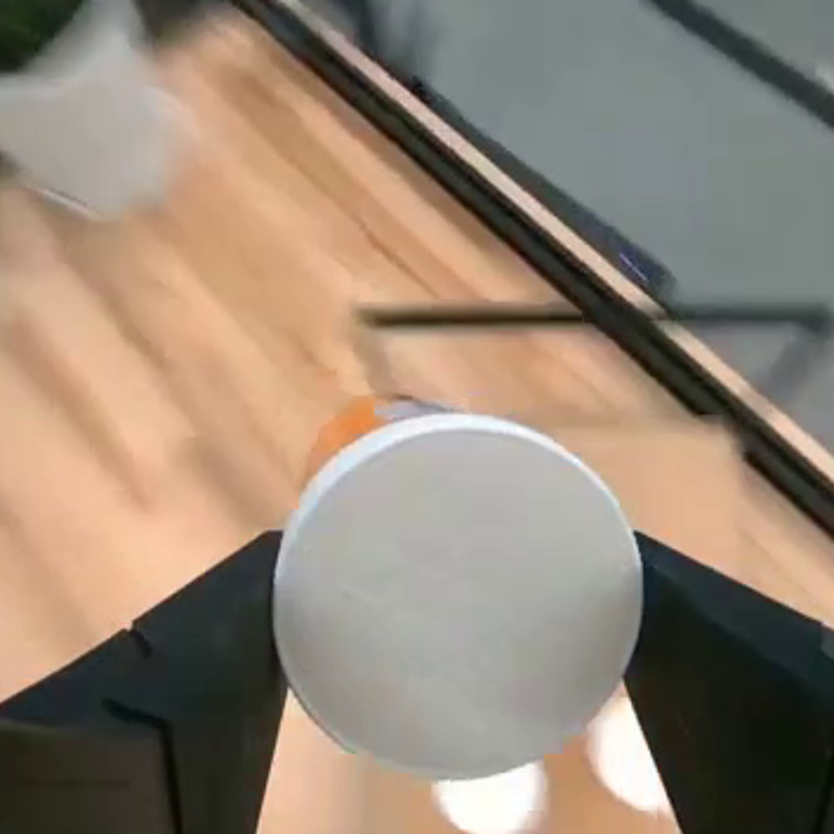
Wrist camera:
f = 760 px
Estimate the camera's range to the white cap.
0.092m
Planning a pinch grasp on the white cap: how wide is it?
0.045m
